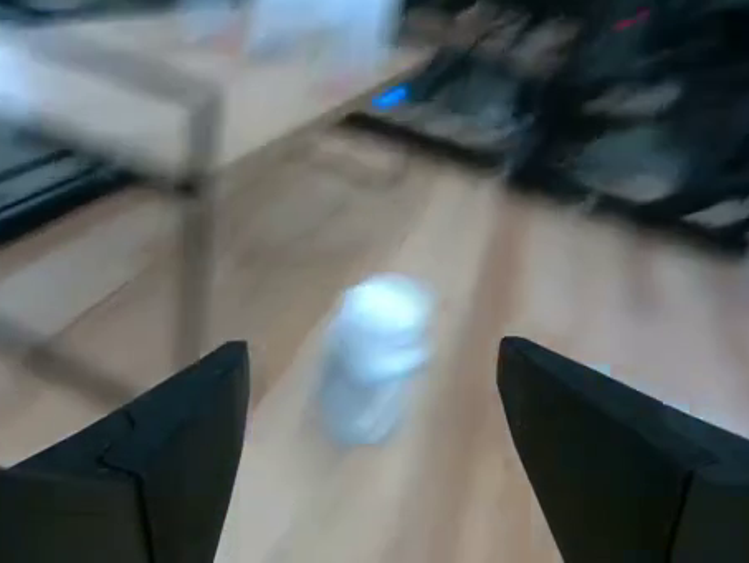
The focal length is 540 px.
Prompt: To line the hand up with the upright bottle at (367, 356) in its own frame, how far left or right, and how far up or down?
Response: 0.011 m to the right and 0.078 m down.

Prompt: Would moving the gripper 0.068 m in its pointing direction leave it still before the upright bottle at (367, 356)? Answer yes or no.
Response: Yes.

